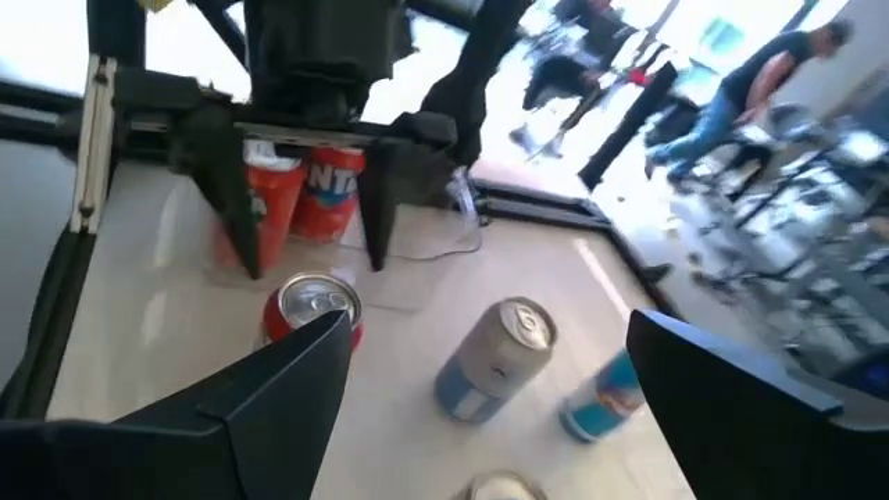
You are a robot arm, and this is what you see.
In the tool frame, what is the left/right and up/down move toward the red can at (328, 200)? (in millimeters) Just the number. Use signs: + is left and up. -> (+133, -54)
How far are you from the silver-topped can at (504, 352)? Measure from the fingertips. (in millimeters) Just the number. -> 240
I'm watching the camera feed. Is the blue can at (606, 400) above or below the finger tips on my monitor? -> below
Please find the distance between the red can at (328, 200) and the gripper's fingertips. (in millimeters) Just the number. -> 366
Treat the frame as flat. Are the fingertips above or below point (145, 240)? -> below
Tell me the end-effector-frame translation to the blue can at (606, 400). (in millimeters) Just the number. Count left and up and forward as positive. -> (-134, -223, +248)
